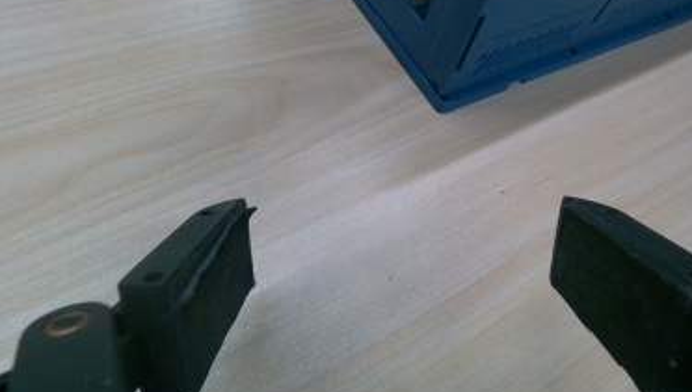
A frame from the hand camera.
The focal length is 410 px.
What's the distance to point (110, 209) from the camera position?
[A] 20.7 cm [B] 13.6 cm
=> B
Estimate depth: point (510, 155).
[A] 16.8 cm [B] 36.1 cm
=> A
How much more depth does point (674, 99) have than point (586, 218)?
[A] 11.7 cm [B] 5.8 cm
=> A
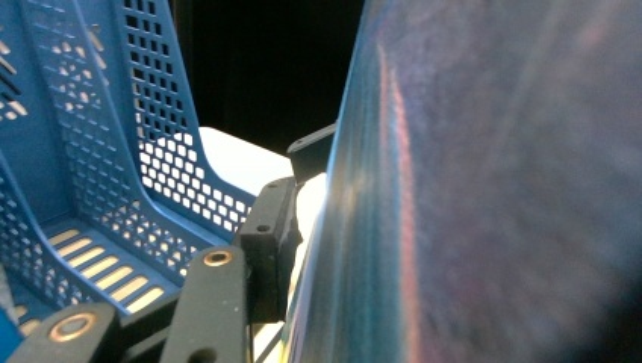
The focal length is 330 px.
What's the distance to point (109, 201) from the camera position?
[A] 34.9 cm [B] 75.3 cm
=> A
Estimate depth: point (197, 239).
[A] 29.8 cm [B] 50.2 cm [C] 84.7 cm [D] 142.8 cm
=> A
